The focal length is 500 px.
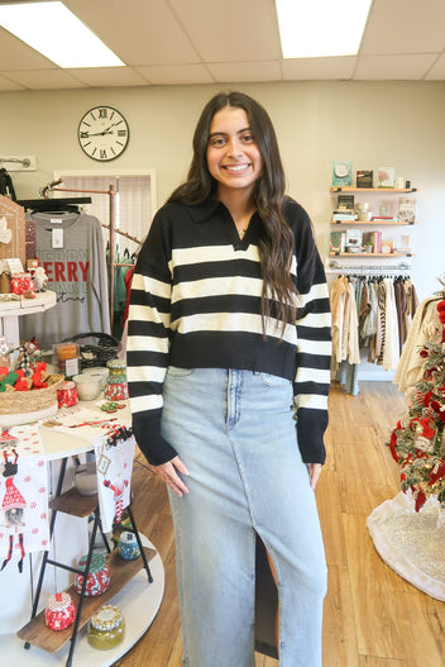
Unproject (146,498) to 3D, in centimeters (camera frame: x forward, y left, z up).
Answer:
(276, 42, -90)

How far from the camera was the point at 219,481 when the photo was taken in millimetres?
1174

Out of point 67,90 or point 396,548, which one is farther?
point 67,90

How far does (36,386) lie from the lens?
175 cm

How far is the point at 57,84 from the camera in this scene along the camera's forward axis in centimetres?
460

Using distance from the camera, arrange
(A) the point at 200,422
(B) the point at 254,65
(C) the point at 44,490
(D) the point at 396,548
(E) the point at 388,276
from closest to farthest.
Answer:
(A) the point at 200,422, (C) the point at 44,490, (D) the point at 396,548, (B) the point at 254,65, (E) the point at 388,276

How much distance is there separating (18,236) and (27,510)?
1.11 metres

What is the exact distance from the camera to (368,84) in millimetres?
4464

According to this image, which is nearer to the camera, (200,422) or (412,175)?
(200,422)

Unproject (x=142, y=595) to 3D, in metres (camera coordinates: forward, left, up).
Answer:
(1.96, 0.31, -1.01)

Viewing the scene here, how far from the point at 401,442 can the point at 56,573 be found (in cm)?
142

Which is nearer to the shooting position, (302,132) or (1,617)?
(1,617)

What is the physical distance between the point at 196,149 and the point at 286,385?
0.61 metres

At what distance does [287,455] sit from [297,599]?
0.32 m

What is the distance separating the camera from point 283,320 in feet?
3.91

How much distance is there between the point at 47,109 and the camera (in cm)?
486

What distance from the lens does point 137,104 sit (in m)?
4.74

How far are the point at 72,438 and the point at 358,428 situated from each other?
105 inches

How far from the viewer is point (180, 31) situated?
10.9 ft

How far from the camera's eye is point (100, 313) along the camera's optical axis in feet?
10.9

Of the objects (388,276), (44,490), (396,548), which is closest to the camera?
(44,490)

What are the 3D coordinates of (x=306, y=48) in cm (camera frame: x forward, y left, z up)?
(370, -63, 215)

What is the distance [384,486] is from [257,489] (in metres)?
2.01
